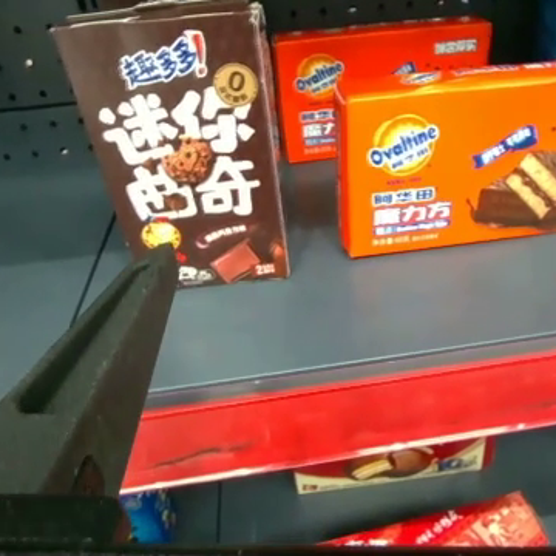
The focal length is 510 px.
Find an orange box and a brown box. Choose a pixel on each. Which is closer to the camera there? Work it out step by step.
Orange box: pixel (484, 147), depth ≈ 28.3 cm
Brown box: pixel (164, 59), depth ≈ 22.4 cm
Depths: 22.4 < 28.3
Closer: brown box
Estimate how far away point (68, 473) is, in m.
0.071
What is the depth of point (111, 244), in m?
0.358
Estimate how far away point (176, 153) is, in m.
0.251
